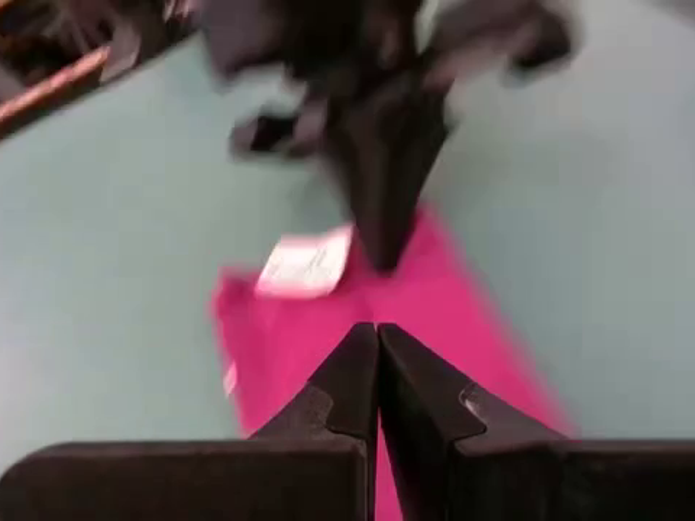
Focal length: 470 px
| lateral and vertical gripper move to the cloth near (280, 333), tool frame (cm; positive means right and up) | -4, -6 |
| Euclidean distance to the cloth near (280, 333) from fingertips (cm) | 14 |
